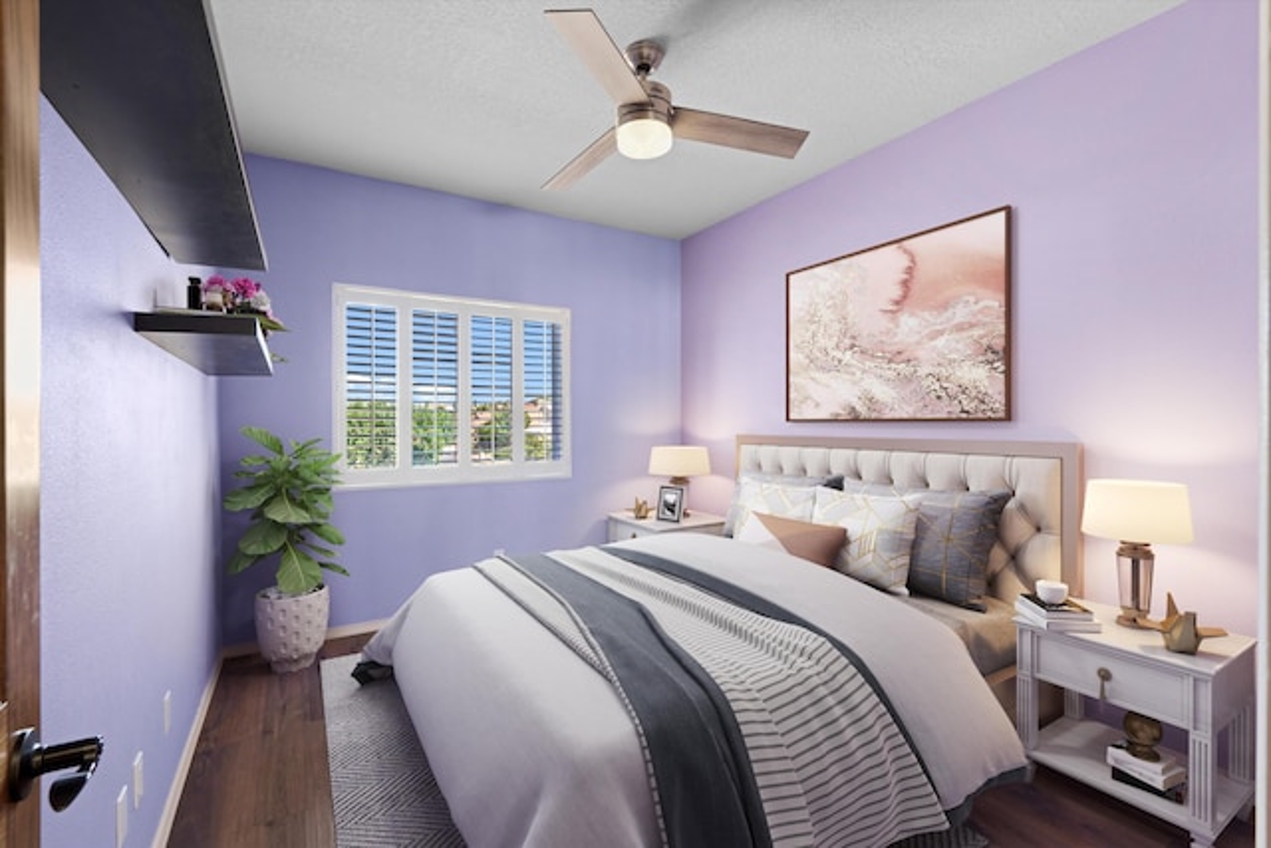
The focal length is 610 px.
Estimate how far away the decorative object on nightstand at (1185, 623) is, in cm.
187.4
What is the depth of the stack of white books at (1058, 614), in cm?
211.1
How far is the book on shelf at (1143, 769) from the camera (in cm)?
194.0
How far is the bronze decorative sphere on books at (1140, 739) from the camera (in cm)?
200.0
